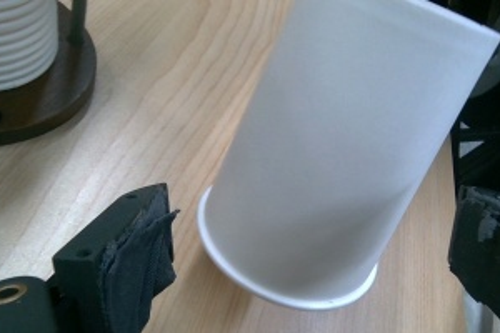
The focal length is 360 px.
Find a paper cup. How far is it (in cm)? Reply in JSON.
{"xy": [377, 62], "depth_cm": 9.2}
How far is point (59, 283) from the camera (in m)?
0.065
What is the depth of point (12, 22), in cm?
14.0
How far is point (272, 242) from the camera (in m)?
0.121
